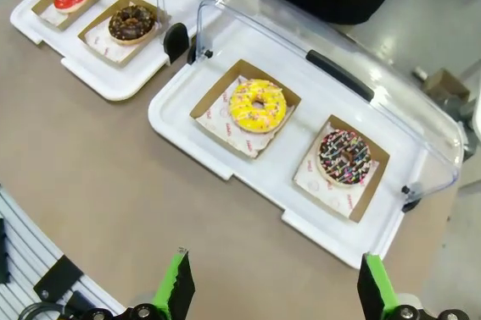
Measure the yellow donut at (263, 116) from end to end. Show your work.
True size: about 9.4 cm
Endpoints: (229, 106), (286, 106)
Apparent size = 286 - 229 = 57 px
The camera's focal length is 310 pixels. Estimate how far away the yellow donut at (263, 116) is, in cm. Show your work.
Distance = focal length * true size / apparent size = 310 * 9.4 / 57 = 51.1 cm
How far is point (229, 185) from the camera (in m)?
0.49
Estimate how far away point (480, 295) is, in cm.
144.9
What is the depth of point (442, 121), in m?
0.40
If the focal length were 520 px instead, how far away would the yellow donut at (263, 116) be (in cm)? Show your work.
Distance = focal length * true size / apparent size = 520 * 9.4 / 57 = 85.8 cm
